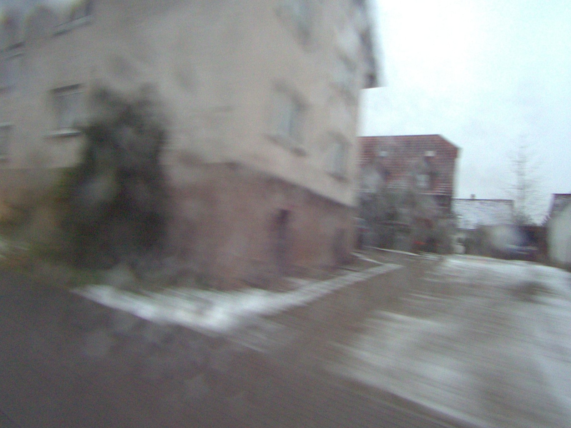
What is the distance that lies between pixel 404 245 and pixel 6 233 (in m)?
19.0

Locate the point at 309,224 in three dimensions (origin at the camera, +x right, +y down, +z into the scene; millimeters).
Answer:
(701, 308, 10339)

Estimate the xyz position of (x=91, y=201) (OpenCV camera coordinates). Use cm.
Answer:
(-311, -19, 568)

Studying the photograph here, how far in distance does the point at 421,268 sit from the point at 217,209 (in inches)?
382

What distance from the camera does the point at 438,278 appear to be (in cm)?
1171

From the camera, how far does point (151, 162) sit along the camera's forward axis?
20.4 feet

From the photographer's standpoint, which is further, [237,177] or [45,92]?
[45,92]

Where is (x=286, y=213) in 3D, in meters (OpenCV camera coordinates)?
(0.02, -0.01, 9.22)

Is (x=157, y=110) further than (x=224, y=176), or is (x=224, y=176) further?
(x=224, y=176)

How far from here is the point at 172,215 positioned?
6.55m

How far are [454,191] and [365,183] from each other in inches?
493

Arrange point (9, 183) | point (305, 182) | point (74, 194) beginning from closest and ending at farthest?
1. point (74, 194)
2. point (305, 182)
3. point (9, 183)

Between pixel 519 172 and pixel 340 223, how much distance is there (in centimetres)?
2636

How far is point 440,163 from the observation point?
27.9 m

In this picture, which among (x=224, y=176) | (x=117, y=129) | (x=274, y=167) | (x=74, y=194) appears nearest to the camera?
(x=117, y=129)

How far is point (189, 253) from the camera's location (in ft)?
23.7

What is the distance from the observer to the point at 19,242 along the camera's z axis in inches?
321

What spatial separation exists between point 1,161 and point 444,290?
14.1 metres

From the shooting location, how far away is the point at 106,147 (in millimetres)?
5586

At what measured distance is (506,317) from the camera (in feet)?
21.7

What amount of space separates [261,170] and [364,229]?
11.9m

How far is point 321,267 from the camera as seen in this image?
11.3m

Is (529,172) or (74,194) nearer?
(74,194)
